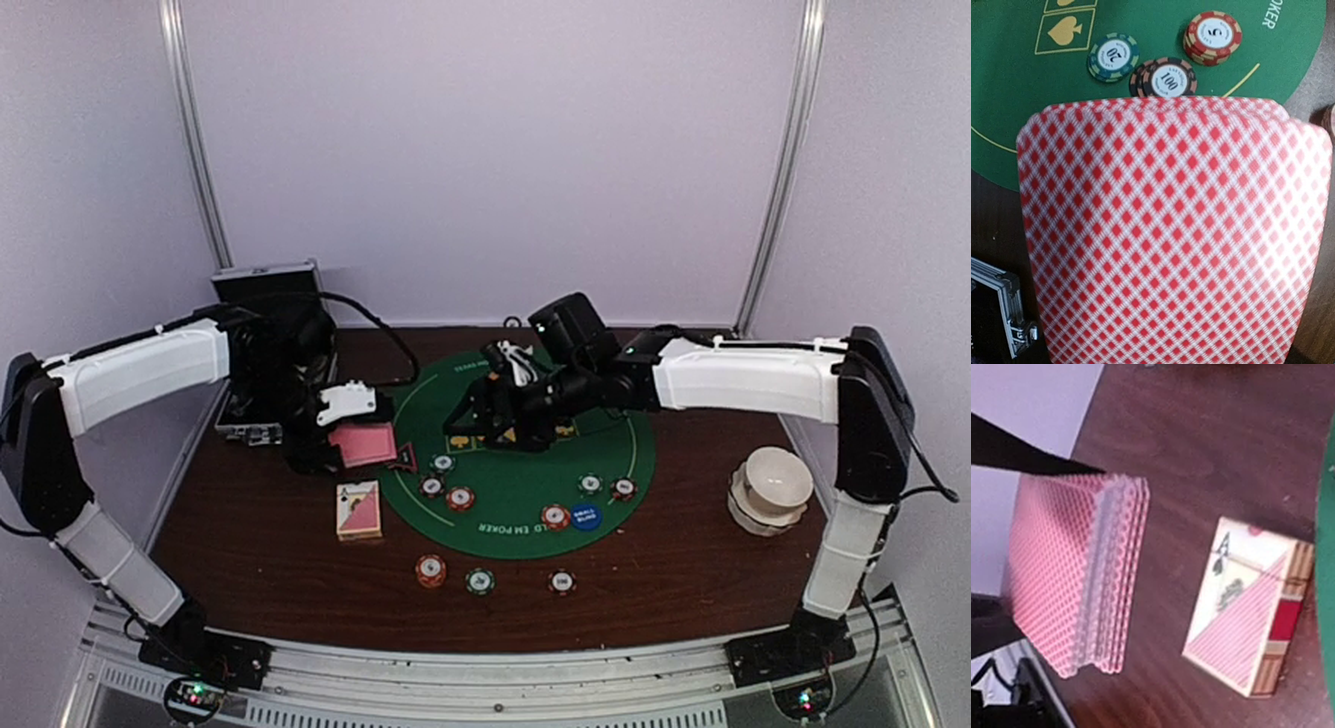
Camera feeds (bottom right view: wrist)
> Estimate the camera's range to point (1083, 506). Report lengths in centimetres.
The camera is 17.1 centimetres from point (1083, 506).
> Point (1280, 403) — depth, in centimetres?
It's roughly 31.9 centimetres from the lens.
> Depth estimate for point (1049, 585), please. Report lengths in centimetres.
It's roughly 18.8 centimetres from the lens.
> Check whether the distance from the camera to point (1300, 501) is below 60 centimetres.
Yes
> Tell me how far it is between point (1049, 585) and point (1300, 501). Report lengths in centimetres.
Somewhere around 16.6 centimetres.
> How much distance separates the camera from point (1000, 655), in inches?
I'd estimate 26.2 inches.
